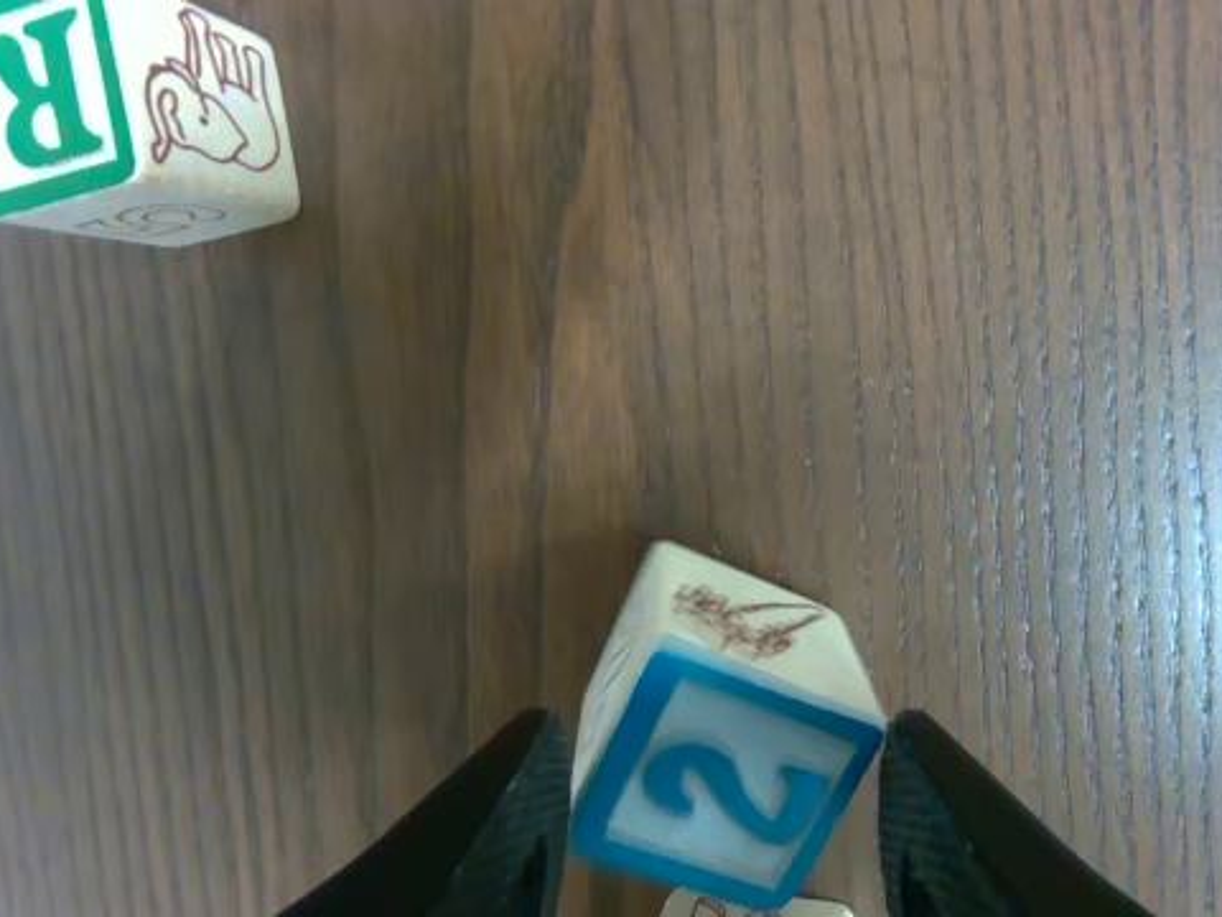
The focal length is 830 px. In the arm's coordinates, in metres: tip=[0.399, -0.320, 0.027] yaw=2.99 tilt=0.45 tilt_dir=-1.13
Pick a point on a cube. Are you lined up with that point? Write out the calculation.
Cube: at (113, 90)
Spot straight below the gripper: (709, 751)
Offset right in the picture ≈ -0.085 m
Offset up in the picture ≈ 0.081 m
Picture right, in the arm's axes = (cos(yaw), sin(yaw)) = (cos(2.99), sin(2.99)) = (-0.989, 0.151)
Picture up, in the arm's axes = (-sin(yaw), cos(yaw)) = (-0.151, -0.989)
Move = offset right × picture right + offset up × picture up = -0.085 × (-0.989, 0.151) + 0.081 × (-0.151, -0.989) = (0.072, -0.093) m
Goal = tip + move = (0.399, -0.320) + (0.072, -0.093) = (0.471, -0.413) m
Distance to move = √(0.072² + (-0.093)²) = 0.118 m
Lined up (within 0.02 m)? 0.118 ≥ 0.02, so no
